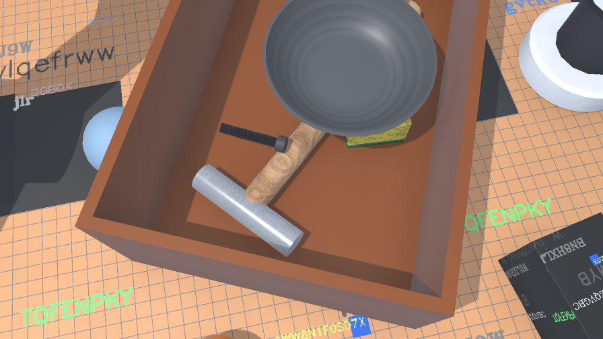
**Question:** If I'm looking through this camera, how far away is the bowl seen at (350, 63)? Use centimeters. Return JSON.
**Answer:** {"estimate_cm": 46.4}

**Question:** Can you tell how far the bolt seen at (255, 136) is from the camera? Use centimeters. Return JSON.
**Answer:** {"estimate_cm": 44.8}

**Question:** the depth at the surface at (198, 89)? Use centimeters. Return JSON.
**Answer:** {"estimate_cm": 49.5}

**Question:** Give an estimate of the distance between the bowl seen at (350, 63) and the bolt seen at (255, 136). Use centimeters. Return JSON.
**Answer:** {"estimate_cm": 11.5}

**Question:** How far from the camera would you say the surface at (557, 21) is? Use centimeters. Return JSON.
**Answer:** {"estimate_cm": 49.8}

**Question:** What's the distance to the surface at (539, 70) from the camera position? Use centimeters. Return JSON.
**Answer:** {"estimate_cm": 48.3}

